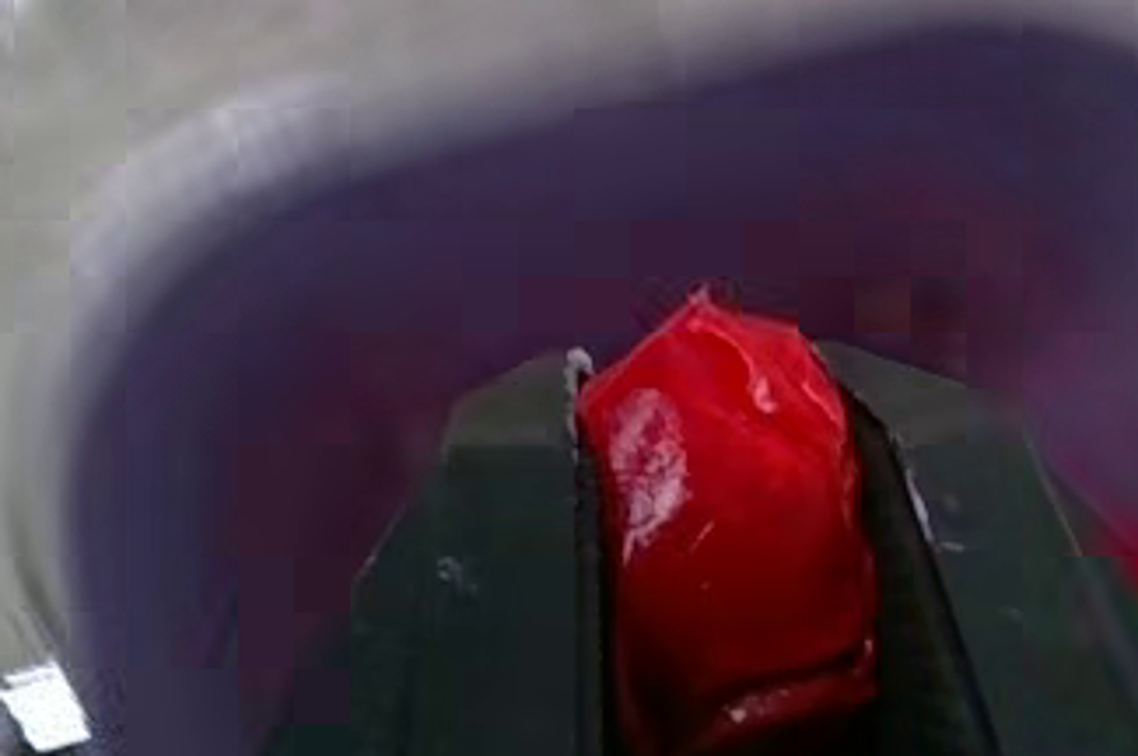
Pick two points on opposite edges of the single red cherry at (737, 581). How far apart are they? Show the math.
Actual span: about 2.5 cm
Edge pixels: (697, 296), (760, 736)
Span in pixels = sqrt((760 - 697)^2 + (736 - 296)^2) = 444 px
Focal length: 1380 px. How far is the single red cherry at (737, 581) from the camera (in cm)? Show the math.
Distance = focal length * actual span / span in pixels = 1380 * 2.5 / 444 = 7.8 cm
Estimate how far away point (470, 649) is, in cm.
6.3
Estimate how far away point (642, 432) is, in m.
0.08
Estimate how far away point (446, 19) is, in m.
0.23
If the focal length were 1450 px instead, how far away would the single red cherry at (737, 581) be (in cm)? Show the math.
Distance = focal length * actual span / span in pixels = 1450 * 2.5 / 444 = 8.2 cm
